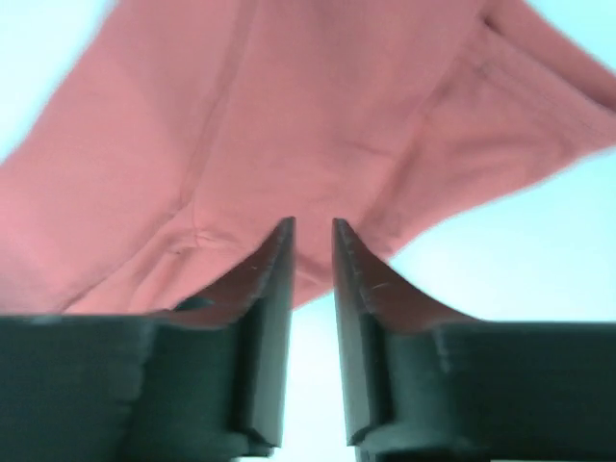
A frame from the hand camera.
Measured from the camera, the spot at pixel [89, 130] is 30 centimetres away.
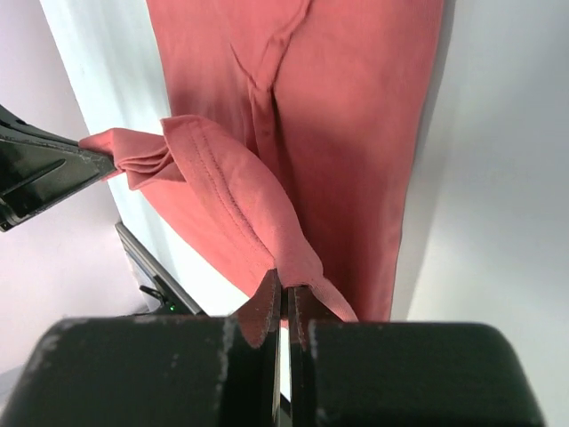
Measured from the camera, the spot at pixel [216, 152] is 19 centimetres away.
